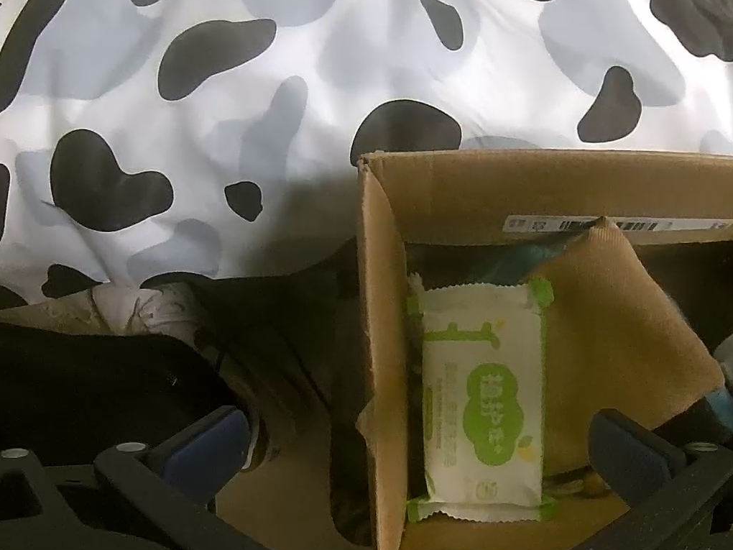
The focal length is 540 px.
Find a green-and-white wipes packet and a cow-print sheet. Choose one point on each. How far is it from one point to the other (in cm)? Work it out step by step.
Green-and-white wipes packet: pixel (481, 334), depth ~ 22.6 cm
Cow-print sheet: pixel (134, 42), depth ~ 22.1 cm
Offset in the image plane ~ 22.3 cm
Depth offset = 22.6 - 22.1 = 0.5 cm
Total distance = sqrt(offset in the image plane**2 + depth offset**2) = sqrt(22.3**2 + 0.5**2) = 22.3 cm
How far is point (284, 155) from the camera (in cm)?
24.0
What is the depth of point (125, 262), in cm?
27.8
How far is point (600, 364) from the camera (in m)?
0.22
